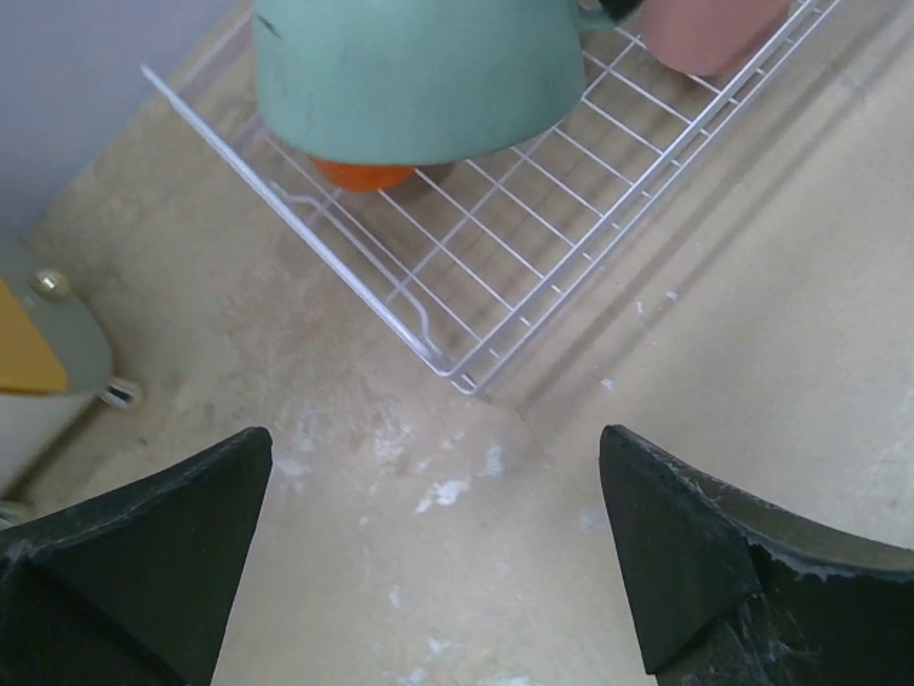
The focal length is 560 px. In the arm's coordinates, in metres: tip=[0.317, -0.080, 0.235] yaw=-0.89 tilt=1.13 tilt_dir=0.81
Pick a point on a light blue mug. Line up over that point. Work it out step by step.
Light blue mug: at (366, 82)
Spot straight below the gripper: (537, 480)
Gap right in the picture ~ -0.003 m
Gap up in the picture ~ 0.079 m
Picture right, in the arm's axes = (cos(yaw), sin(yaw)) = (cos(-0.89), sin(-0.89)) = (0.629, -0.777)
Picture up, in the arm's axes = (-sin(yaw), cos(yaw)) = (0.777, 0.629)
Move = gap right * picture right + gap up * picture up = -0.003 * (0.629, -0.777) + 0.079 * (0.777, 0.629) = (0.059, 0.052) m
Goal = tip + move = (0.317, -0.080) + (0.059, 0.052) = (0.376, -0.028) m
Distance to move = sqrt(0.059**2 + 0.052**2) = 0.079 m
Lined up before moving (within 0.02 m)? 0.079 >= 0.02, so no
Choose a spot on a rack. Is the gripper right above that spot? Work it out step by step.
Rack: at (464, 256)
Spot straight below the gripper: (537, 480)
Gap right in the picture ~ -0.045 m
Gap up in the picture ~ 0.156 m
Picture right, in the arm's axes = (cos(yaw), sin(yaw)) = (cos(-0.89), sin(-0.89)) = (0.629, -0.777)
Picture up, in the arm's axes = (-sin(yaw), cos(yaw)) = (0.777, 0.629)
Move = gap right * picture right + gap up * picture up = -0.045 * (0.629, -0.777) + 0.156 * (0.777, 0.629) = (0.093, 0.133) m
Goal = tip + move = (0.317, -0.080) + (0.093, 0.133) = (0.410, 0.053) m
Distance to move = sqrt(0.093**2 + 0.133**2) = 0.162 m
Lined up (within 0.02 m)? 0.162 >= 0.02, so no
